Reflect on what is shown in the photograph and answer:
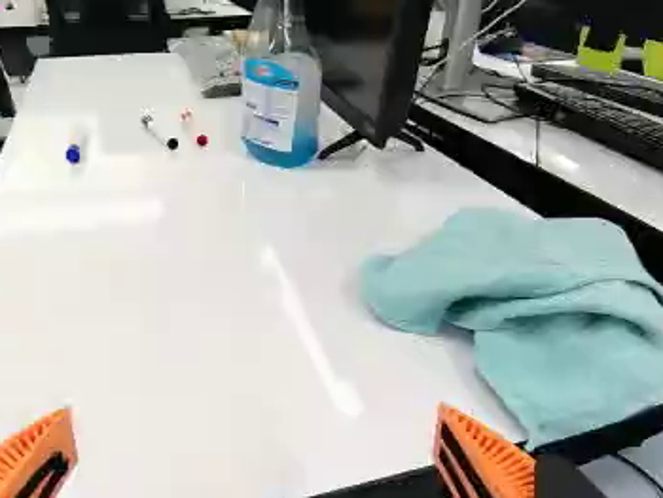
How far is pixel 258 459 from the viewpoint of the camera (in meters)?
0.243

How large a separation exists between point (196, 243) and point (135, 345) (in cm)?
15.0

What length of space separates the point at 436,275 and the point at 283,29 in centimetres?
36.0

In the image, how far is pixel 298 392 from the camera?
291 mm

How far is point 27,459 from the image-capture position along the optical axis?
0.120m

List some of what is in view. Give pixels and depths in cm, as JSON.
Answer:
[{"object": "tabletop", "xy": [177, 341], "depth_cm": 31.6}, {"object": "blue-capped marker", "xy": [74, 154], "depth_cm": 57.7}, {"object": "spray bottle", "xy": [283, 84], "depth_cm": 56.9}, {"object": "crumpled light green-blue towel", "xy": [535, 305], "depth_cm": 32.3}]

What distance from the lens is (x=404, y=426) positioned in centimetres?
27.9

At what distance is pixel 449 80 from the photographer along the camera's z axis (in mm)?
924

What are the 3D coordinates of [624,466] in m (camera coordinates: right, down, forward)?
(0.739, 0.560, 1.218)

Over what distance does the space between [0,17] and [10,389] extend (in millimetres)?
1699

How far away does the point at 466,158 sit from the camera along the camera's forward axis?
77.2 cm

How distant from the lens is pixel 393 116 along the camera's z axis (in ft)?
1.907

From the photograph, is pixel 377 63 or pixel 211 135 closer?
pixel 377 63

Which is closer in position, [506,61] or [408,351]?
[408,351]

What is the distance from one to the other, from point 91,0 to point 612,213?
1309mm

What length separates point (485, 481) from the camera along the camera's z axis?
0.140 metres

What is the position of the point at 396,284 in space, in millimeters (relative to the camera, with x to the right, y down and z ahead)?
(51, 30, 376)

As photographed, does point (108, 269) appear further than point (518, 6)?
No
